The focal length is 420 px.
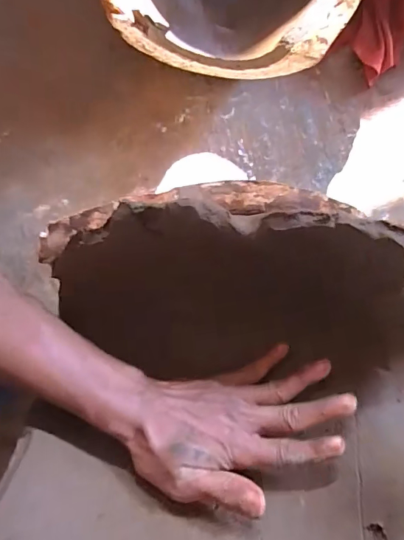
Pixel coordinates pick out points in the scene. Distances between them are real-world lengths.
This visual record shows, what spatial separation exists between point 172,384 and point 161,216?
0.16 metres

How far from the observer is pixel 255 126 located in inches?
18.66

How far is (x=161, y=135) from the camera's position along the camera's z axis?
0.48 m

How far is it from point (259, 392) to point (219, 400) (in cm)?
3.7

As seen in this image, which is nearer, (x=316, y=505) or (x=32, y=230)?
(x=316, y=505)

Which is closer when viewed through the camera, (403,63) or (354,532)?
(354,532)

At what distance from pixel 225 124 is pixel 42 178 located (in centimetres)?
22.5

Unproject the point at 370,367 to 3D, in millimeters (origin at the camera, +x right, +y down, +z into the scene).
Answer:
(150, 84, 374)

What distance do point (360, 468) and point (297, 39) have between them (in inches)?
14.47

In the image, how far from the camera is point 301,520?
33.2 centimetres

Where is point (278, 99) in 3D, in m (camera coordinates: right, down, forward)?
(0.092, -0.207, 0.475)

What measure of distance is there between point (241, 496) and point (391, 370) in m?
0.16

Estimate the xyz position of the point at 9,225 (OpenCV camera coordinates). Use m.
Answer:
(-0.217, -0.054, 0.495)

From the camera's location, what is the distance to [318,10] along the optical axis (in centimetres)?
35.4

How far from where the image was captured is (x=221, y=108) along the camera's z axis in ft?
1.57

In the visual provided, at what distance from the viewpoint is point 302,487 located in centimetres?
35.2

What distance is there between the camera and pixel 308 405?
361 mm

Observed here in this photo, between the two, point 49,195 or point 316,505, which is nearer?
point 316,505

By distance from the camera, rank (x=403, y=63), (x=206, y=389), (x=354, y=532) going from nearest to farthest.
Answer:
(x=354, y=532) < (x=206, y=389) < (x=403, y=63)

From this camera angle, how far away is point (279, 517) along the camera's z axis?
0.34m

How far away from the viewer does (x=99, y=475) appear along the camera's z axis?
14.35 inches

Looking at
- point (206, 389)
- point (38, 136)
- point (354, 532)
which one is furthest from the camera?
point (38, 136)

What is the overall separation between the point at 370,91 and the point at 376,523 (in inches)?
16.76
